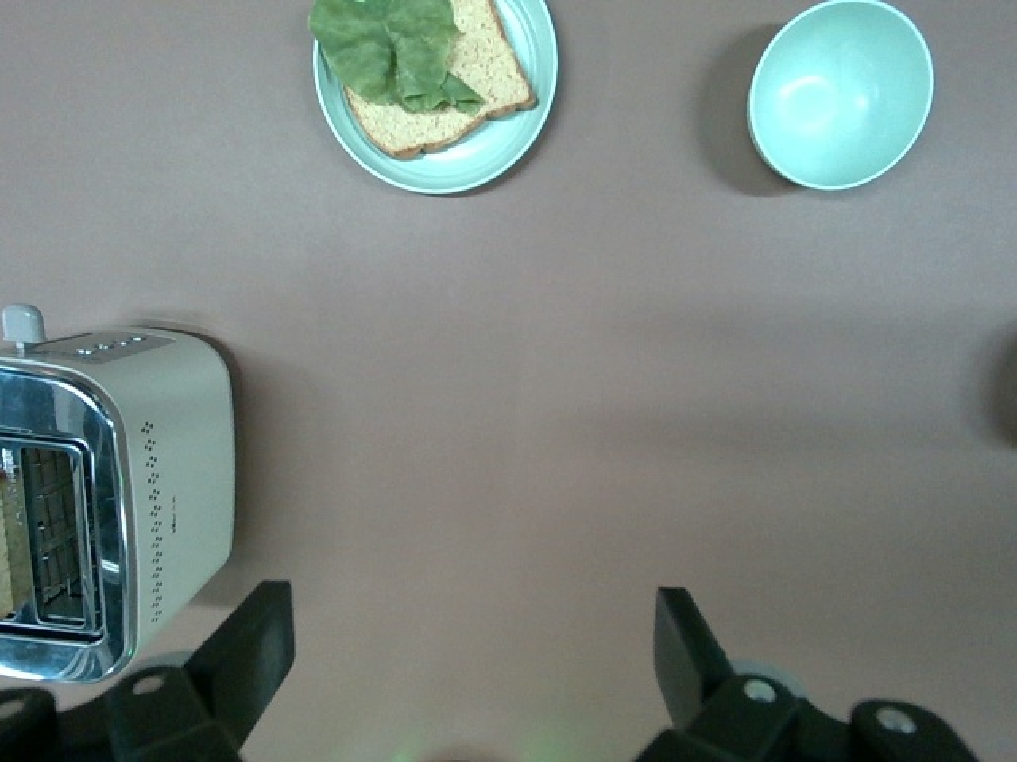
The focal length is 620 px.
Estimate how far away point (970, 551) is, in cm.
59.6
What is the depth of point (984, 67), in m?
0.50
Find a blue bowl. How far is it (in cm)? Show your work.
Location: (842, 83)
Endpoints: (750, 95), (931, 95)
Span in the image = 931 - 750 = 181 px
Actual span: about 13.2 cm
Distance = focal length * actual span / span in the image = 620 * 13.2 / 181 = 45.2 cm
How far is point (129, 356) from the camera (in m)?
0.47
